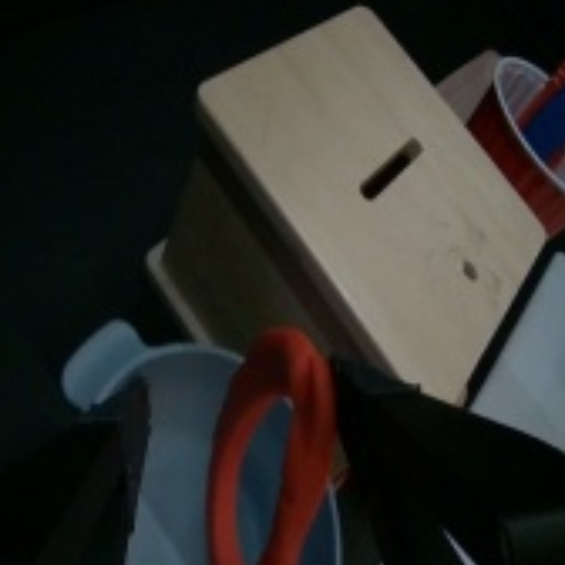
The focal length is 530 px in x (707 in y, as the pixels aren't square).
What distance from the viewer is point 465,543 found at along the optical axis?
8.5 centimetres

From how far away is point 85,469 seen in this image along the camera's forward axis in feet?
0.297

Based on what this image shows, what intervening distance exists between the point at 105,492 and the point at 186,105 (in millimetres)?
354

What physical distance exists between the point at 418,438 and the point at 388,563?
30 mm

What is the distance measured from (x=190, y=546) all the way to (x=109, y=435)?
0.194 metres

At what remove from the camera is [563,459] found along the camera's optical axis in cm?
8.8

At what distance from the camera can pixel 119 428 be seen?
0.110 m

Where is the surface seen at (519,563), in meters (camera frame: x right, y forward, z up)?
(0.032, 0.074, -0.029)

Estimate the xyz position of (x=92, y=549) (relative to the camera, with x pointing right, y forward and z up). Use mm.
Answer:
(-41, 108, -43)

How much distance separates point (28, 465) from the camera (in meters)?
0.091

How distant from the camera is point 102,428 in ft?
0.346

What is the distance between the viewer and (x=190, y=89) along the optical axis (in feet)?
1.421

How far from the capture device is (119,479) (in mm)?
114

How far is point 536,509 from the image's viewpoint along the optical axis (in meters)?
0.077

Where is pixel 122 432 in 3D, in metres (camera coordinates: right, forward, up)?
(-0.035, 0.113, -0.025)
